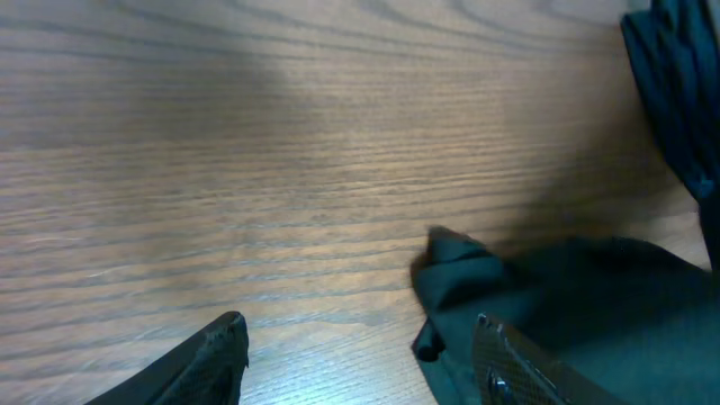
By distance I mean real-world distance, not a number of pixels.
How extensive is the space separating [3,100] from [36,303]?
0.363 ft

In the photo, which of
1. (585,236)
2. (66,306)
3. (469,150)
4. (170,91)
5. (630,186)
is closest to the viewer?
(66,306)

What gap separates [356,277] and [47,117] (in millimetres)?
203

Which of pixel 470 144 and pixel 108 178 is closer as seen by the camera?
pixel 108 178

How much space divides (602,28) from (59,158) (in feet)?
1.600

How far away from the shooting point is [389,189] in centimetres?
26.8

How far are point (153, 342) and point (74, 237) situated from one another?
71 millimetres

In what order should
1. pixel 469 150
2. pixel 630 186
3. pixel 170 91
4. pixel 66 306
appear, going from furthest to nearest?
pixel 630 186 → pixel 469 150 → pixel 170 91 → pixel 66 306

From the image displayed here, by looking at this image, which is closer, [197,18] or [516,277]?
[197,18]

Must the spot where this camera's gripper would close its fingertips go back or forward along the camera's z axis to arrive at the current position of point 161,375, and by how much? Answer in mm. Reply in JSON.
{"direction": "back", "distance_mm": 33}

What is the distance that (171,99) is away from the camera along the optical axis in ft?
0.740

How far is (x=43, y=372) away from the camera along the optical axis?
0.183 metres

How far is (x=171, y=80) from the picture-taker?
0.228m

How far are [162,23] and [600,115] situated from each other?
0.388 m

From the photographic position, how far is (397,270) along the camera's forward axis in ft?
0.851

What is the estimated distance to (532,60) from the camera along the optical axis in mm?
340

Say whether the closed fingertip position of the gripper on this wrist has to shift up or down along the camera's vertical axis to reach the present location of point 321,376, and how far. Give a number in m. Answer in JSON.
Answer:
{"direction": "down", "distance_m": 0.076}

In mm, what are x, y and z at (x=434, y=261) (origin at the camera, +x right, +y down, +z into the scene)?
(52, 43, 267)

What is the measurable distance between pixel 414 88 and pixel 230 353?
0.250 metres

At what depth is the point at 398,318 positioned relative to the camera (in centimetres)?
25.4

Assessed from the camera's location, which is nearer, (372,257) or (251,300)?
(251,300)

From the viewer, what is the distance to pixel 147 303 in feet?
0.669

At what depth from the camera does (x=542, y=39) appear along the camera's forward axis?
1.147ft

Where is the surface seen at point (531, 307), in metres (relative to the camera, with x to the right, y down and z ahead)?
(0.113, 0.070, 0.244)

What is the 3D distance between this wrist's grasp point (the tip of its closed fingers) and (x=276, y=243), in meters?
0.149

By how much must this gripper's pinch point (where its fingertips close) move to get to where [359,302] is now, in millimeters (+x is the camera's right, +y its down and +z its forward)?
(-1, 33, 151)

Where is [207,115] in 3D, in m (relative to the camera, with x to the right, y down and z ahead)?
(-0.099, -0.056, 0.232)
